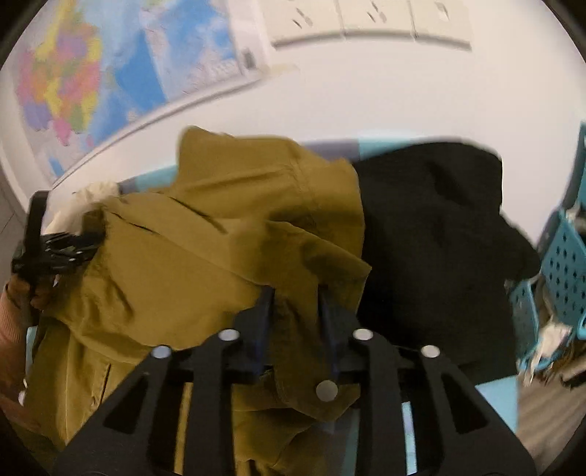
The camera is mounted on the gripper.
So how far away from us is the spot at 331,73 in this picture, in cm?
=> 21.6
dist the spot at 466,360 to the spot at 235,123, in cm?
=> 35.8
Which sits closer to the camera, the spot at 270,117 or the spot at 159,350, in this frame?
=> spot at 159,350
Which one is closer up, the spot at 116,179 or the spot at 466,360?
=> spot at 466,360
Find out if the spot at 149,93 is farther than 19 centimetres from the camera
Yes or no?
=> yes
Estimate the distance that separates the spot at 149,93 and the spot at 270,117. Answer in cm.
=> 21.1
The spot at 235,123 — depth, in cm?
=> 28.6
